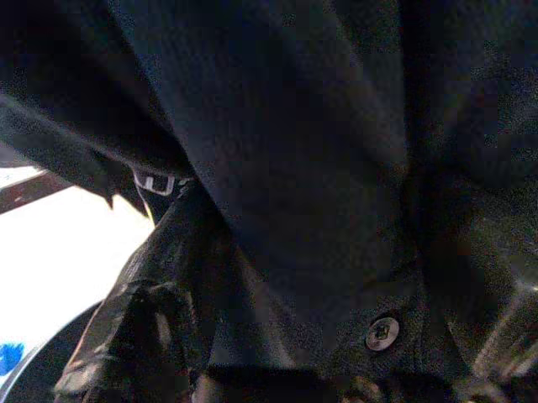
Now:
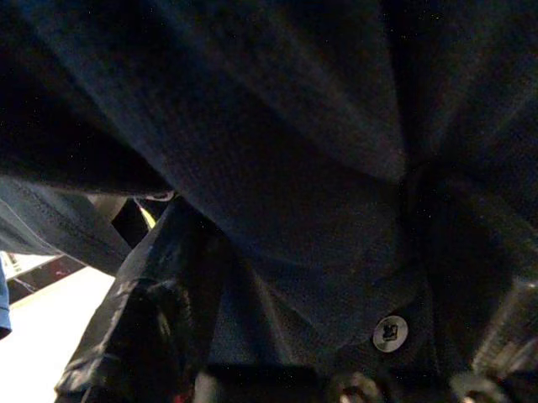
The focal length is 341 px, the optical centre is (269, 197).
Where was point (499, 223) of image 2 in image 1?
on the gripper
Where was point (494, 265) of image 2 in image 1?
on the gripper
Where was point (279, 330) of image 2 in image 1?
moved
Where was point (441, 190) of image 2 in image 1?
on the gripper
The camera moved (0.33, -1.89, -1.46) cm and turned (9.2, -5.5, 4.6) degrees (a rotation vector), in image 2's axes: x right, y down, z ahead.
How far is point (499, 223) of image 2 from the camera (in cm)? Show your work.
Match in image 1: it moves with the camera, so can't triangulate
Depth by eye ≈ 6.2 cm
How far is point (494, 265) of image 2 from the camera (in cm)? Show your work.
Match in image 1: it moves with the camera, so can't triangulate
Depth by eye ≈ 5.9 cm
